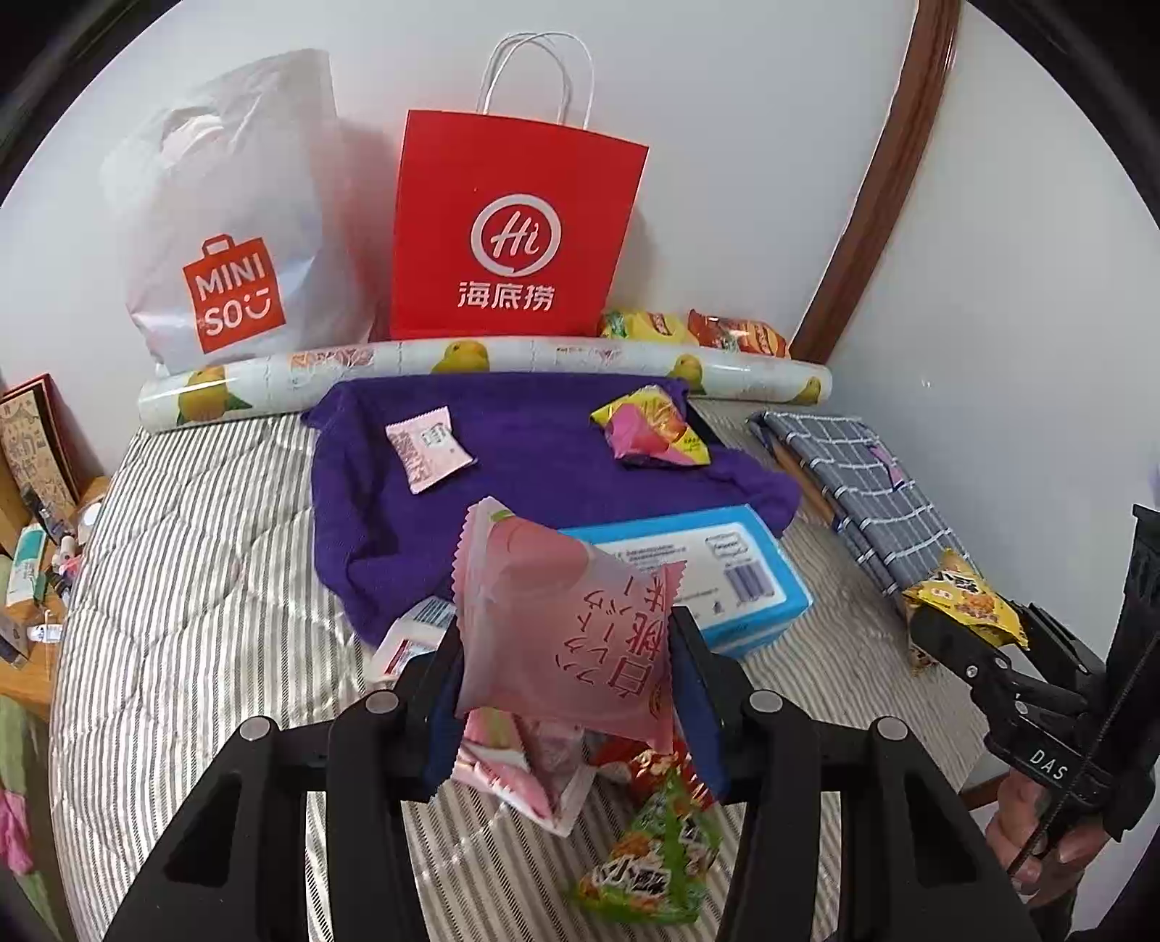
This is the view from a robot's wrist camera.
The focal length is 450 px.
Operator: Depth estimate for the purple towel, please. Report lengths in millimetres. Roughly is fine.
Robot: 378 millimetres
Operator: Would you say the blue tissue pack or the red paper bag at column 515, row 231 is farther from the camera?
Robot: the red paper bag
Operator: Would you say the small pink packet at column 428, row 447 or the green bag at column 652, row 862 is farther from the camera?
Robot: the small pink packet
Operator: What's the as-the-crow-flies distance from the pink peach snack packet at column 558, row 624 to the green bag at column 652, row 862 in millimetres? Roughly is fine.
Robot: 137 millimetres
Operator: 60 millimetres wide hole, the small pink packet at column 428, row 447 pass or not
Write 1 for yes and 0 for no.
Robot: 1
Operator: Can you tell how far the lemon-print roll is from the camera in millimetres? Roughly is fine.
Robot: 380 millimetres
